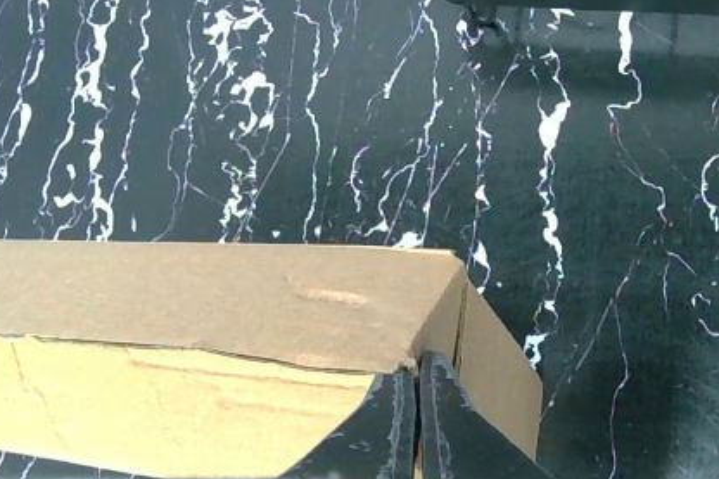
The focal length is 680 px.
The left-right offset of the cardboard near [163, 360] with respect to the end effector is 6 centimeters to the left.
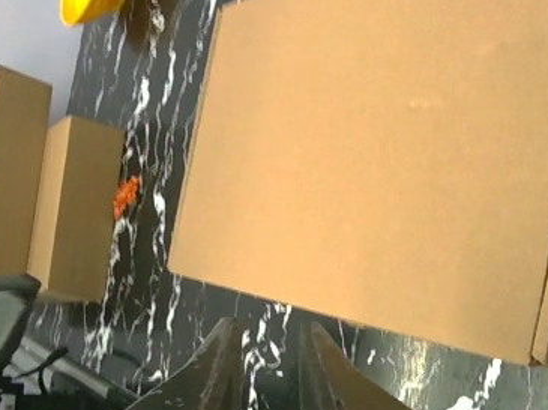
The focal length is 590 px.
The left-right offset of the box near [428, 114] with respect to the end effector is 7 centimeters to the right.
